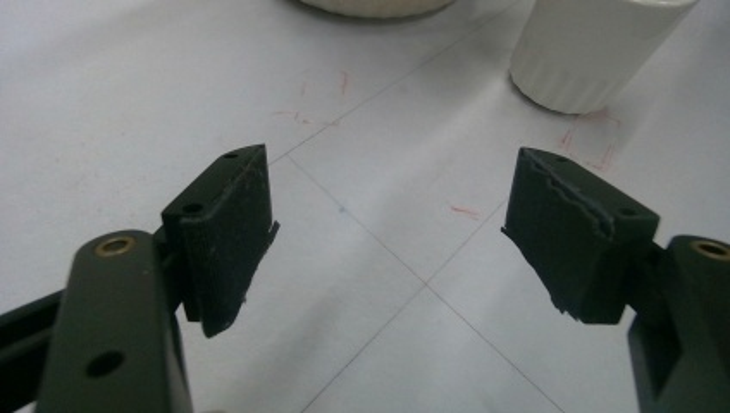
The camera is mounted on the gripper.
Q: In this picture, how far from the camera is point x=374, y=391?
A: 0.134 m
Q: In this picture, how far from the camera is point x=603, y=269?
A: 0.078 m
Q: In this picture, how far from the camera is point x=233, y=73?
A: 0.215 m
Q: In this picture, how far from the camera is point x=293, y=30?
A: 0.240 m
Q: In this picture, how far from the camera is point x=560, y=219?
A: 0.089 m
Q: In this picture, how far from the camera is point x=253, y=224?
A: 0.098 m
